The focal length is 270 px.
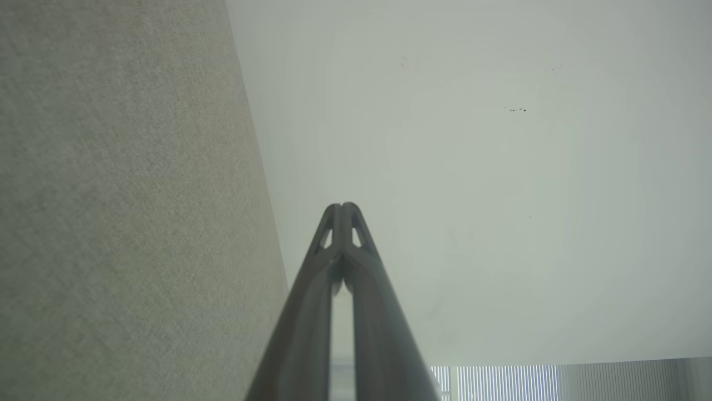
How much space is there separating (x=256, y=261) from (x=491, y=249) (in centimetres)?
69.1

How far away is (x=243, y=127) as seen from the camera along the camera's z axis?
1.130 feet

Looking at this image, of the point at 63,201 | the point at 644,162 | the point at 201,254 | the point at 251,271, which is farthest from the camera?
the point at 644,162

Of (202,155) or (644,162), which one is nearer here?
(202,155)

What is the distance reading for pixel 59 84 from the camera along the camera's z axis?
0.406 ft

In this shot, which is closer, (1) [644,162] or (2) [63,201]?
(2) [63,201]

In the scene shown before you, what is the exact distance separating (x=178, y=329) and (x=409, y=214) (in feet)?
1.989

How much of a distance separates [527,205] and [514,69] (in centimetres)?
35.8

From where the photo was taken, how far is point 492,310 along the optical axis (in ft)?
3.104

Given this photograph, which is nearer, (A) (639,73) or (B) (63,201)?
(B) (63,201)

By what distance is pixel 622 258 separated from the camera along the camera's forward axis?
757mm

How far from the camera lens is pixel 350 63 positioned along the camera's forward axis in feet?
1.745

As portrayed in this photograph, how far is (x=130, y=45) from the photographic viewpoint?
0.165 m

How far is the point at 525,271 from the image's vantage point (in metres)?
0.846

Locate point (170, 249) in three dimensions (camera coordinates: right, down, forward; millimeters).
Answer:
(-136, 43, 201)

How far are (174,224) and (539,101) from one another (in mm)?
671

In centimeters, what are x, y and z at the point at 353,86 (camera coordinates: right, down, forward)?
(0.0, -21.7, 55.6)

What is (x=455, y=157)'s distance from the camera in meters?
0.640

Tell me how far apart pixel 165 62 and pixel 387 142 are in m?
0.478

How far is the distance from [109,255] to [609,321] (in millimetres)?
1275

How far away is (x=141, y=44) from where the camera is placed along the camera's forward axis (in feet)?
0.570

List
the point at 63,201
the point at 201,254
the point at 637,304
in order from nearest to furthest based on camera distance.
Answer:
1. the point at 63,201
2. the point at 201,254
3. the point at 637,304

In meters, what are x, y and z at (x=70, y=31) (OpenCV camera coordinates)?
(-0.142, -0.081, 0.128)
